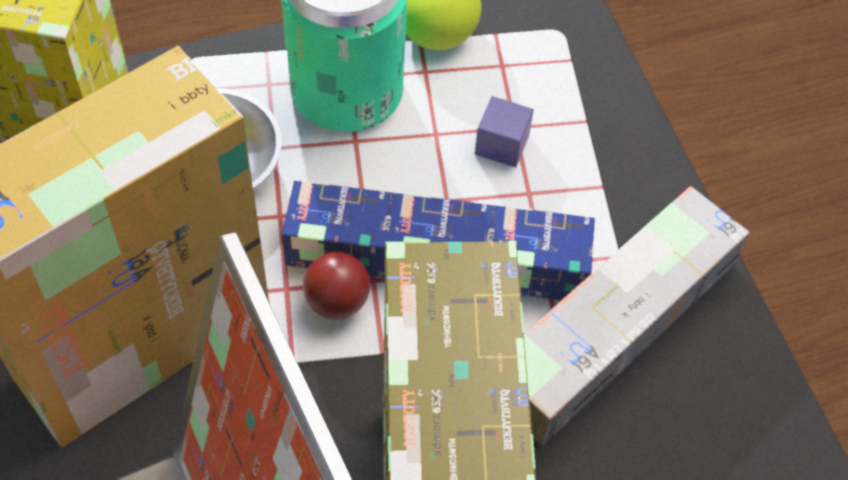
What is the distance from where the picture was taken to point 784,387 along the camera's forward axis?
2.639ft

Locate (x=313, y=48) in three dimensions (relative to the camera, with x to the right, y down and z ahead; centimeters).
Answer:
(-7.2, -12.4, 82.2)

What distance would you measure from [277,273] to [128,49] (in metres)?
1.181

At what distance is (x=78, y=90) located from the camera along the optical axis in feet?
2.455

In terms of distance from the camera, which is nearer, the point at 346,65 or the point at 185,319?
the point at 185,319

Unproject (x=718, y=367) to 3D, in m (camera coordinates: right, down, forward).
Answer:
(0.188, 0.081, 0.810)

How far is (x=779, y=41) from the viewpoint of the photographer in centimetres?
197.0

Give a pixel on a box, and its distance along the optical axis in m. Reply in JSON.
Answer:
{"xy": [418, 218], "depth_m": 0.814}

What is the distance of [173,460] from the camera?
75.2 cm

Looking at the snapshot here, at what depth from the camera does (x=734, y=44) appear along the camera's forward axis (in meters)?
1.963

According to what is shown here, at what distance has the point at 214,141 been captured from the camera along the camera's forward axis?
64.5 cm

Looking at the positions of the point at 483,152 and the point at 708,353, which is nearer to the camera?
the point at 708,353

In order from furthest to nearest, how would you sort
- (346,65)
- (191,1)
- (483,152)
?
(191,1) → (483,152) → (346,65)

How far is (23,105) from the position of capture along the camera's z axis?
0.772 meters

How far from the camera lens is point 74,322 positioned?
0.677 meters

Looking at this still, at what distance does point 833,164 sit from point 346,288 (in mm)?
1250

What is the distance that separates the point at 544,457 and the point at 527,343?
2.80 inches

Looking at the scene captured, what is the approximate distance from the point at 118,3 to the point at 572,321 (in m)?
1.380
